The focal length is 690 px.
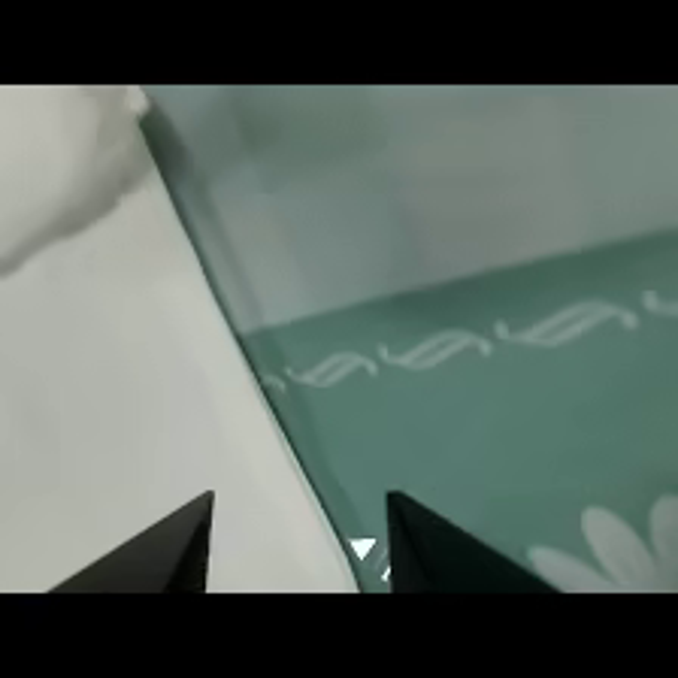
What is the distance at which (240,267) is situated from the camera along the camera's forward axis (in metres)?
0.233

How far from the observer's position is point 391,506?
7.39 inches

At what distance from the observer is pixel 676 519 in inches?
7.57

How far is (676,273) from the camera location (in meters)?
0.168

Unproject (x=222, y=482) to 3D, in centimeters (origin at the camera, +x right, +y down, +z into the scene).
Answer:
(-2.9, 4.2, 27.7)

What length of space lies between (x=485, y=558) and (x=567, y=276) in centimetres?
7.9

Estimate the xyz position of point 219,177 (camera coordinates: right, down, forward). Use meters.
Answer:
(-0.024, -0.064, 0.221)

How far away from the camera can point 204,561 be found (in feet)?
0.595

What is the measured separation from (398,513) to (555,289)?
0.237ft

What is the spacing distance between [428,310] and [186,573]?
0.334 feet

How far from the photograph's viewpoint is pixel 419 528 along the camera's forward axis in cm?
16.6

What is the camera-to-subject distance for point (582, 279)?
0.179m

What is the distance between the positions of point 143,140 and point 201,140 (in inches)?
0.81

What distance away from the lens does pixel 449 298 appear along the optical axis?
20.0cm

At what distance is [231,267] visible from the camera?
235 millimetres

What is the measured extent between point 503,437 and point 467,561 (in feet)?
0.236

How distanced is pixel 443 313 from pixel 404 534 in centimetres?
6.7

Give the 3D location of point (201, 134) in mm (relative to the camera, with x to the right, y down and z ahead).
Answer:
(-29, -76, 217)
